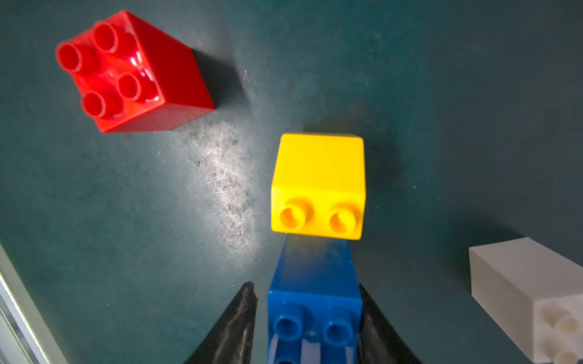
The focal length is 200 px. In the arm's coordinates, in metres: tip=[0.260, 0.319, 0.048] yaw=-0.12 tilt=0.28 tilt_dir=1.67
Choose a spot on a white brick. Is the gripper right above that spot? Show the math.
White brick: pixel (530, 296)
Spot straight below the gripper: (304, 253)
Error right in the picture ≈ 0.098 m
Error up in the picture ≈ 0.005 m, after correcting for the viewing angle (in raw pixels, the point is below the landing spot)
Picture right, in the arm's axes = (cos(yaw), sin(yaw)) = (cos(-0.12), sin(-0.12)) = (0.993, -0.120)
Picture up, in the arm's axes = (-sin(yaw), cos(yaw)) = (0.120, 0.993)
Move = error right * picture right + error up * picture up = 0.098 * (0.993, -0.120) + 0.005 * (0.120, 0.993) = (0.098, -0.007) m
Goal = tip + move = (0.260, 0.319) + (0.098, -0.007) = (0.358, 0.312) m
Distance to move = sqrt(0.098^2 + (-0.007)^2) = 0.098 m
Lined up (within 0.02 m)? 0.098 >= 0.02, so no
